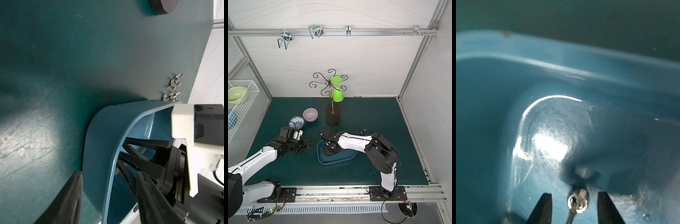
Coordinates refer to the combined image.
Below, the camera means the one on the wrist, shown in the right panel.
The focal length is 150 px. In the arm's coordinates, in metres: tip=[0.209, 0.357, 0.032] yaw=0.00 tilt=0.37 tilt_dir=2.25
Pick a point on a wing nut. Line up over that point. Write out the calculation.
Wing nut: pixel (577, 202)
Spot straight below the gripper: (576, 188)
Error right in the picture ≈ 0.000 m
Error up in the picture ≈ -0.009 m
Picture right, in the arm's axes = (cos(yaw), sin(yaw)) = (cos(0.00), sin(0.00)) = (1.000, 0.000)
Picture up, in the arm's axes = (-sin(yaw), cos(yaw)) = (0.000, 1.000)
Move = error right × picture right + error up × picture up = 0.000 × (1.000, 0.000) + (-0.009) × (0.000, 1.000) = (0.000, -0.009) m
New position = tip + move = (0.209, 0.357) + (0.000, -0.009) = (0.209, 0.348) m
Distance to move = √(0.000² + (-0.009)²) = 0.009 m
Lined up to begin with (within 0.02 m)? 0.009 < 0.02, so yes
